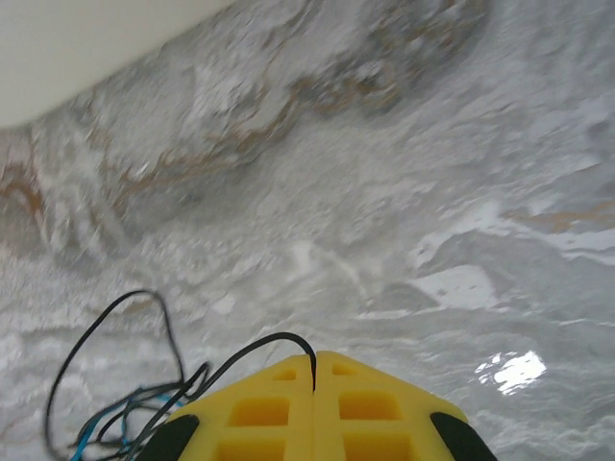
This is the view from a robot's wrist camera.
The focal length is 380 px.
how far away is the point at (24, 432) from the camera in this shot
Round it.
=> 20 cm
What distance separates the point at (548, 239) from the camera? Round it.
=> 16 cm
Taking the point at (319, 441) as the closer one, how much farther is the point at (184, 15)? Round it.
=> 10 cm
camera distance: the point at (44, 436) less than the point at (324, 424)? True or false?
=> false
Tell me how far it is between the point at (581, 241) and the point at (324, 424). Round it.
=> 15 cm
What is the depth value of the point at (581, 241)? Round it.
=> 16 cm
